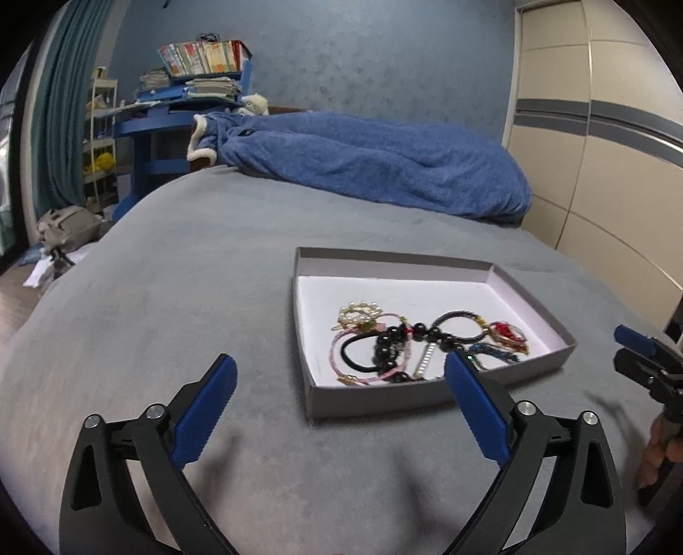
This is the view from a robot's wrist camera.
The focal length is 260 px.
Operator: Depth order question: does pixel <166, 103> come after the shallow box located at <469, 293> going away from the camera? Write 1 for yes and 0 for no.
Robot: 1
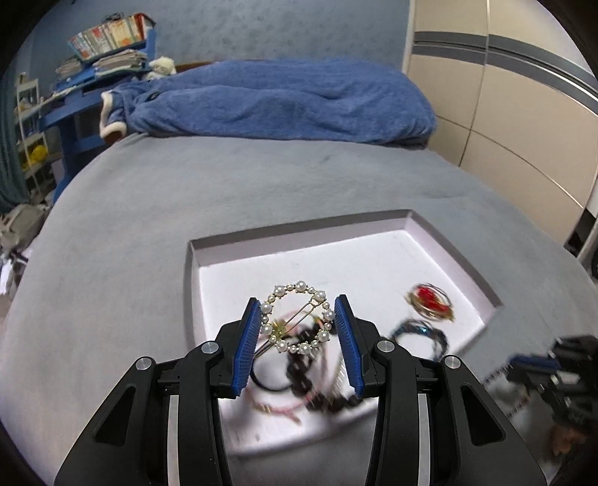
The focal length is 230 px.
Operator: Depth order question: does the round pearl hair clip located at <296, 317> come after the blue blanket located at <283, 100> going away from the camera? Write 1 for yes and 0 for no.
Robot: 0
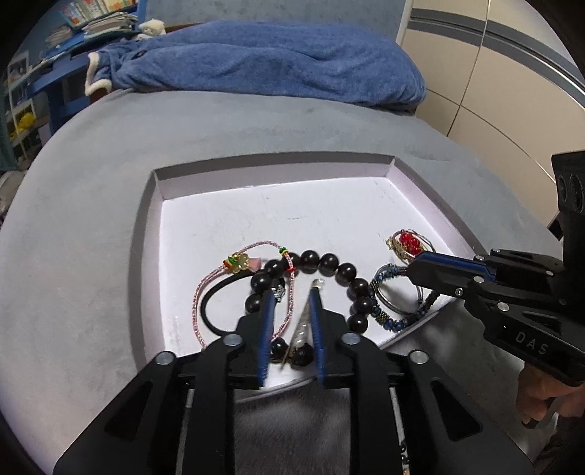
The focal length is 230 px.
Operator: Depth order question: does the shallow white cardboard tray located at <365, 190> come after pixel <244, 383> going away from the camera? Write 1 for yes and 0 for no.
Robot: 1
